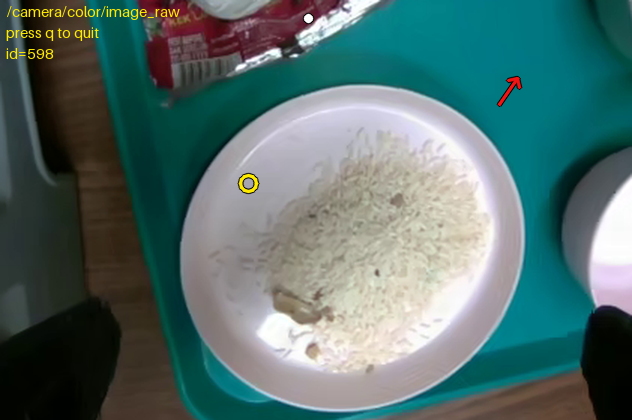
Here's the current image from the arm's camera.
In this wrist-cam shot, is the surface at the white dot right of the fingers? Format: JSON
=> {"answer": false}
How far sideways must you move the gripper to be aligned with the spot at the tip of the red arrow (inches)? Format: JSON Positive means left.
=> {"left_in": -3.7}
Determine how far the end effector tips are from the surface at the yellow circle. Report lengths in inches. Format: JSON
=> {"answer_in": 6.5}
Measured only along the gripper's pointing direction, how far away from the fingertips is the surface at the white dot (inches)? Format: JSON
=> {"answer_in": 6.4}
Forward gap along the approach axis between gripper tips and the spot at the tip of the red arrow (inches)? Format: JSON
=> {"answer_in": 7.8}
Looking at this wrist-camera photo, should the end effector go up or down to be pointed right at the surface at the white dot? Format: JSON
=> {"answer": "up"}
